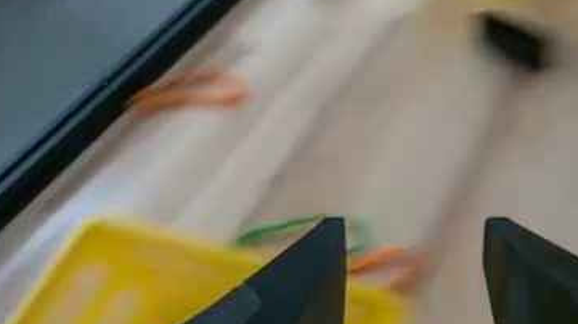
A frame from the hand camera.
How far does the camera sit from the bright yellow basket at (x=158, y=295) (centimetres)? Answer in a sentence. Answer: From where the picture was taken, the bright yellow basket at (x=158, y=295) is about 27.0 centimetres away.
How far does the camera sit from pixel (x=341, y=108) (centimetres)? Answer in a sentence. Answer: From where the picture was taken, pixel (x=341, y=108) is about 33.6 centimetres away.
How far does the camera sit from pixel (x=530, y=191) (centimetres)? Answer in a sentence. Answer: From where the picture was taken, pixel (x=530, y=191) is about 26.5 centimetres away.
